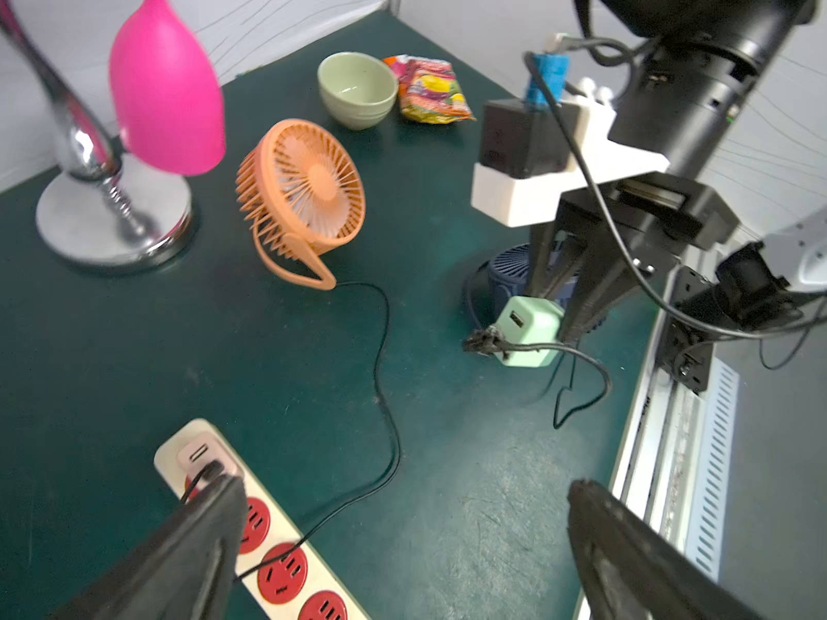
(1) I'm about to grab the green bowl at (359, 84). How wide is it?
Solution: That'd be about 11.7 cm.
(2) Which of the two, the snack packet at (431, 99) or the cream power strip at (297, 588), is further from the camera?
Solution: It's the snack packet.
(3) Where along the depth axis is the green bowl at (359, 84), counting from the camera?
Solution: That's 53.3 cm.
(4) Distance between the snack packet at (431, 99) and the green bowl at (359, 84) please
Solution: Somewhere around 11.3 cm.
